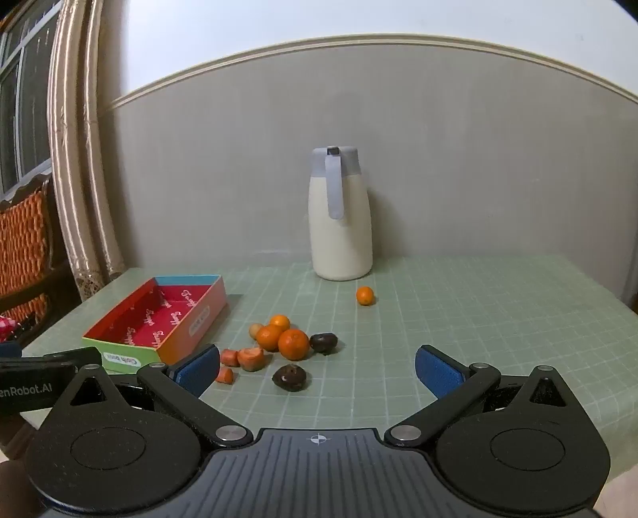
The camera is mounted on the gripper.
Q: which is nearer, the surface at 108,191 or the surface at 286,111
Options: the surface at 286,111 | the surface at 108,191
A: the surface at 286,111
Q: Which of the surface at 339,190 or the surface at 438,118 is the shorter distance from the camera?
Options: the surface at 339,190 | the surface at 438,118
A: the surface at 339,190
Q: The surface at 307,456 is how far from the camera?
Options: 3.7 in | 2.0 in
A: 2.0 in
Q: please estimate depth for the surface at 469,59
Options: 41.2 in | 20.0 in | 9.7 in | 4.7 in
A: 20.0 in
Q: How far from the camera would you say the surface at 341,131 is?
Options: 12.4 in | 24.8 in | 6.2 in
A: 24.8 in
